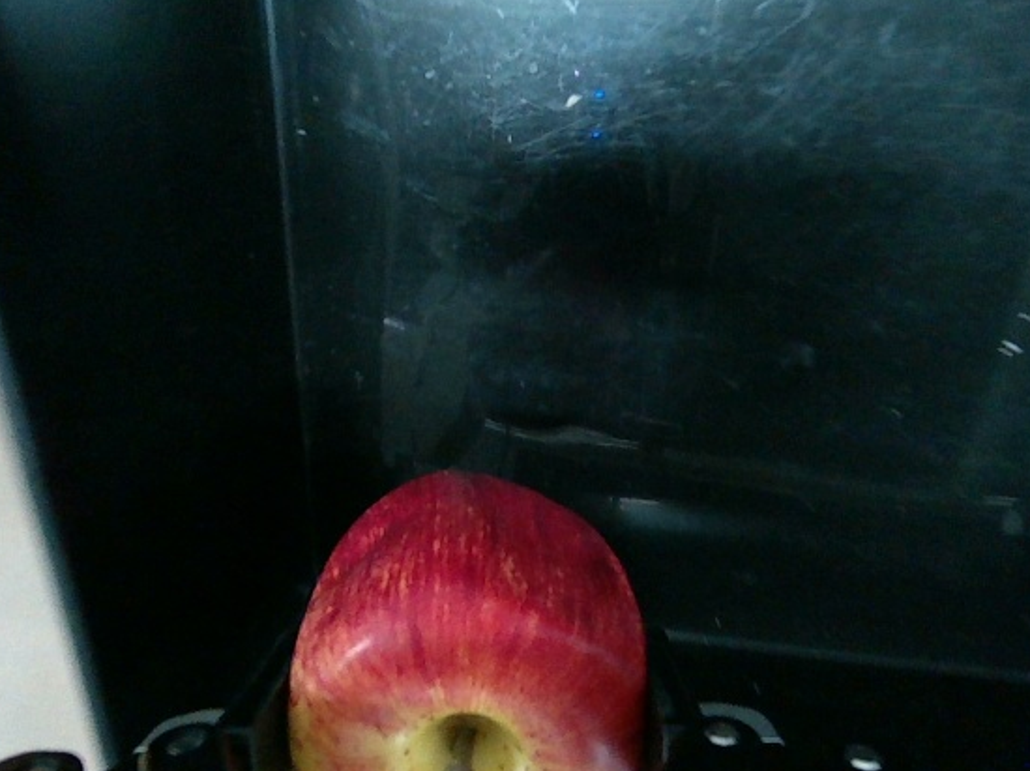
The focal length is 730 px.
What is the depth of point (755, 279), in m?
0.20
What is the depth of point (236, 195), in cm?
18.3
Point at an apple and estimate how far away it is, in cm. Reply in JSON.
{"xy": [469, 648], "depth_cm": 12.1}
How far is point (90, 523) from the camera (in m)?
0.14
